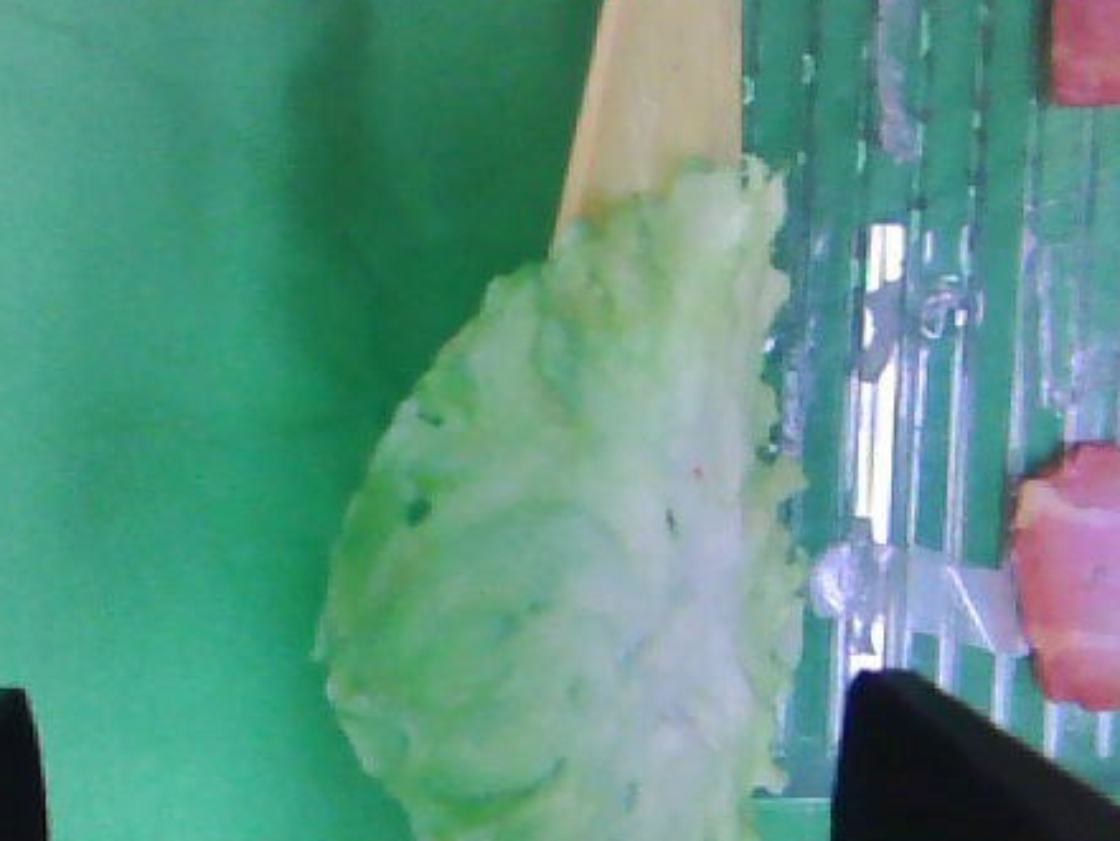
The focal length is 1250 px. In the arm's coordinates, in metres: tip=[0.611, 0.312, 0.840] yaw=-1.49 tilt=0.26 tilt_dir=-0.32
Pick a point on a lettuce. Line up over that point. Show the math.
Lettuce: at (560, 639)
Where the gripper would land: (398, 656)
Error right in the image ≈ 0.022 m
Error up in the image ≈ 0.000 m
Image right, in the arm's axes = (cos(yaw), sin(yaw)) = (cos(-1.49), sin(-1.49)) = (0.081, -0.997)
Image up, in the arm's axes = (-sin(yaw), cos(yaw)) = (0.997, 0.081)
Move = error right × image right + error up × image up = 0.022 × (0.081, -0.997) + 0.000 × (0.997, 0.081) = (0.002, -0.022) m
New position = tip + move = (0.611, 0.312) + (0.002, -0.022) = (0.613, 0.290) m
Distance to move = √(0.002² + (-0.022)²) = 0.022 m
Lined up already (within 0.02 m)? 0.022 ≥ 0.02, so no
